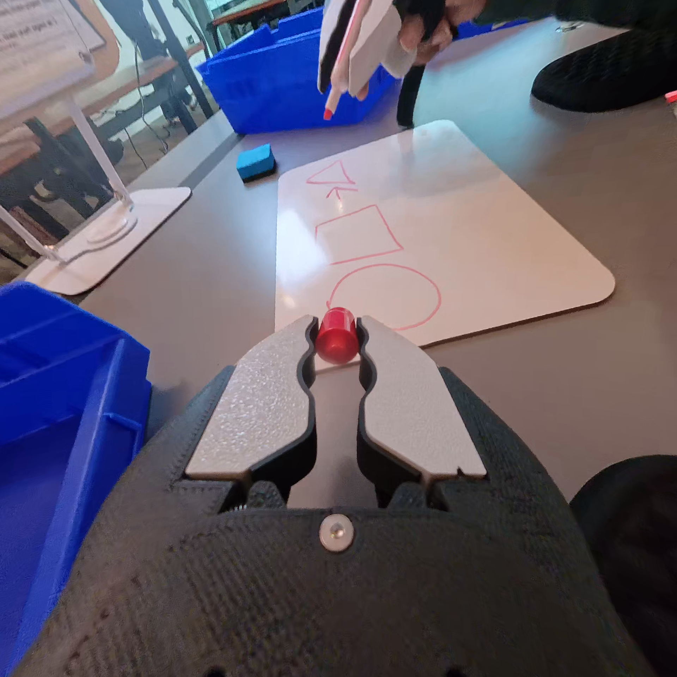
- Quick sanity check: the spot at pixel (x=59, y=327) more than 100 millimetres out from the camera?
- yes
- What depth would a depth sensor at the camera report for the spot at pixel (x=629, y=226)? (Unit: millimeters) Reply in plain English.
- 201 millimetres.
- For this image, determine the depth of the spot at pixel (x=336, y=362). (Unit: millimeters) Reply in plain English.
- The camera is 122 millimetres from the spot at pixel (x=336, y=362).
